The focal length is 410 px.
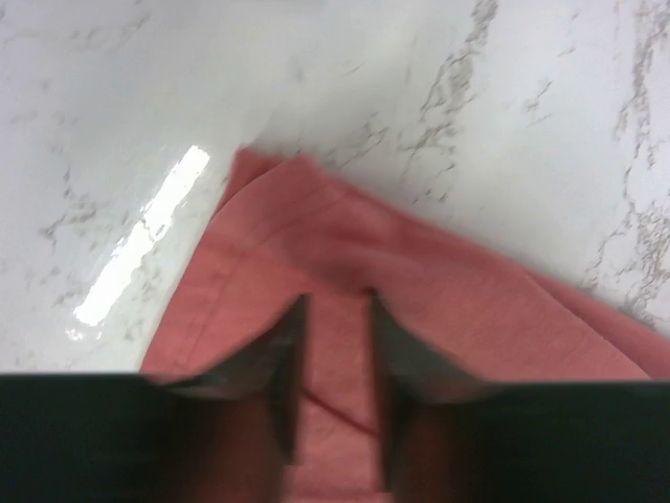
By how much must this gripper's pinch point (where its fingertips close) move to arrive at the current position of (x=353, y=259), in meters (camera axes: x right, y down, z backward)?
(0.008, -0.016, -0.043)

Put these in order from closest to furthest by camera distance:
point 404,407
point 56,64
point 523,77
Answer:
point 404,407, point 56,64, point 523,77

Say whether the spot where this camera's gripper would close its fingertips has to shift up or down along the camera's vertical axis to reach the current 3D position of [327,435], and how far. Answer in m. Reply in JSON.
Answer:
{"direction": "down", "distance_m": 0.074}

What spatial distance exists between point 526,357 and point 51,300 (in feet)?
0.781

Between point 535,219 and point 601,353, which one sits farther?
point 601,353

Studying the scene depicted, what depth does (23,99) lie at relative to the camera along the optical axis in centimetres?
15.9

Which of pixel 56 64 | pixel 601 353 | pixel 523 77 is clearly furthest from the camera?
pixel 601 353

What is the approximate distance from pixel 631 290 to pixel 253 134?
23.0 centimetres

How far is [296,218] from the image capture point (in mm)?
183

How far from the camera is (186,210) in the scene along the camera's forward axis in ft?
0.588

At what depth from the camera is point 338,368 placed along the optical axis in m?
0.204

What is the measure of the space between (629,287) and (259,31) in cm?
24.2

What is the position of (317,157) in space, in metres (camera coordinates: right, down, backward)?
(-0.010, -0.043, -0.186)

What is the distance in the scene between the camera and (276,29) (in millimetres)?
173

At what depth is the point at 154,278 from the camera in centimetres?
18.2

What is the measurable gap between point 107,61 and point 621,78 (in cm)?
24.4

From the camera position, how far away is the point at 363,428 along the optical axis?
0.210 meters

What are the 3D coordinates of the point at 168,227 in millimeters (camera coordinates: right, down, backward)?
(-76, -11, -179)

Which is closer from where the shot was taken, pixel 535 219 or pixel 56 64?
pixel 56 64

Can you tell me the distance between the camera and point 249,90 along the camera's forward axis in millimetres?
175

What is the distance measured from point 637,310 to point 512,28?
6.96 inches

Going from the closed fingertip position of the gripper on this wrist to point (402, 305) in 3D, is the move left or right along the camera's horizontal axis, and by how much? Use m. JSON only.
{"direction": "right", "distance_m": 0.033}

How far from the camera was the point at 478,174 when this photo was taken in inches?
8.04

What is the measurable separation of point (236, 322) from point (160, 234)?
0.051m

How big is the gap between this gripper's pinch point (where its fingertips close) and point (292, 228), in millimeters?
49

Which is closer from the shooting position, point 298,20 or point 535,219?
point 298,20

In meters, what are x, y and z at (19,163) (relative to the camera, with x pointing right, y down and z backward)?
(-0.129, -0.036, -0.162)
